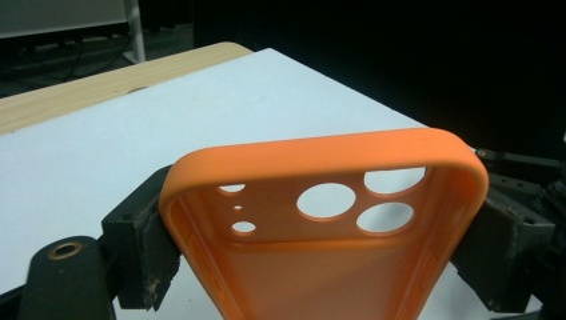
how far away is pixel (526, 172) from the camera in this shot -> Looking through the camera, pixel (526, 172) is about 9 inches away.
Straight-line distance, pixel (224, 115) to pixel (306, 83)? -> distance from pixel (224, 115) to pixel (306, 83) is roughly 6 inches
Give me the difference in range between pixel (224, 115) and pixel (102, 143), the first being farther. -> The distance from the camera to pixel (224, 115) minus the distance to pixel (102, 143) comes out to 3 inches.
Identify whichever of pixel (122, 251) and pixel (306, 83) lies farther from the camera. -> Of pixel (122, 251) and pixel (306, 83), the camera is farther from pixel (306, 83).
